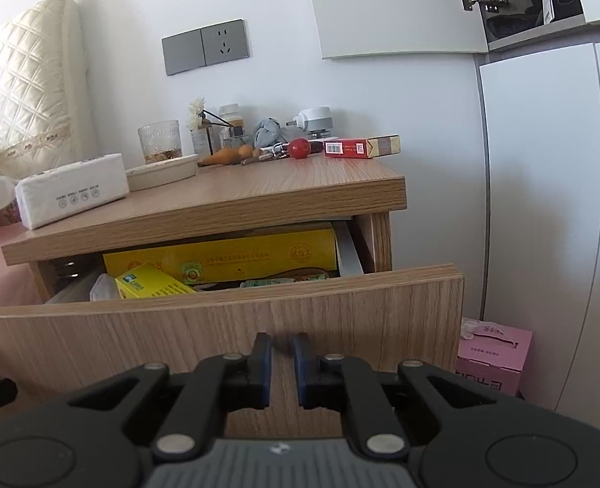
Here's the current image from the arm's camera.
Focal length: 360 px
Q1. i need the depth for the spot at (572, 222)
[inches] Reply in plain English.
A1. In this image, the depth of the spot at (572, 222) is roughly 16.4 in.

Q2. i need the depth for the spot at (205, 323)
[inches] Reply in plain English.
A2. In this image, the depth of the spot at (205, 323) is roughly 5.6 in.

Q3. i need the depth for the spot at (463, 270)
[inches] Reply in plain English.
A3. In this image, the depth of the spot at (463, 270) is roughly 30.1 in.

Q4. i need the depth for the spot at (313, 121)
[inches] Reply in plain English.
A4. In this image, the depth of the spot at (313, 121) is roughly 24.1 in.

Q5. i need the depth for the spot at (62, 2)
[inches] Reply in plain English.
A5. In this image, the depth of the spot at (62, 2) is roughly 19.6 in.

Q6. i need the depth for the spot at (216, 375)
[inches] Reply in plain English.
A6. In this image, the depth of the spot at (216, 375) is roughly 3.3 in.

